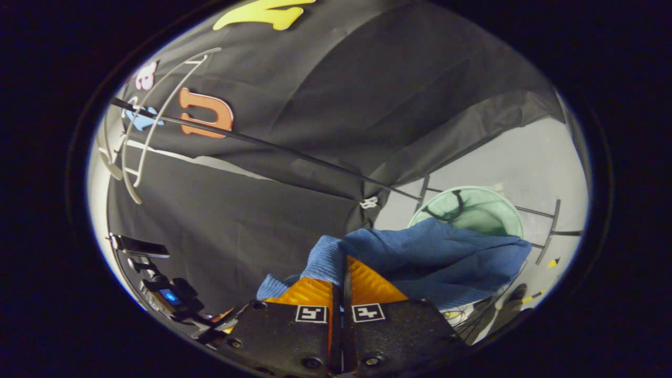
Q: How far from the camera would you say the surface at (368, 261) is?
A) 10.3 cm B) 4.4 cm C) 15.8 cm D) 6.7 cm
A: C
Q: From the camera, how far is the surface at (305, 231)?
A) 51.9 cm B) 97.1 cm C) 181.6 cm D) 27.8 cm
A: B
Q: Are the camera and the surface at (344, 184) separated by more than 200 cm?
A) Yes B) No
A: B
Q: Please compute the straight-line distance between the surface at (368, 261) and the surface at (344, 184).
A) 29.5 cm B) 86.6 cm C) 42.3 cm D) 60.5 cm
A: B
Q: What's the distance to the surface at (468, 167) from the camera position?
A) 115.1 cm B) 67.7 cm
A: B
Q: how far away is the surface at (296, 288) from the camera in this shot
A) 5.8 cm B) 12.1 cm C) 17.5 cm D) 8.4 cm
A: D
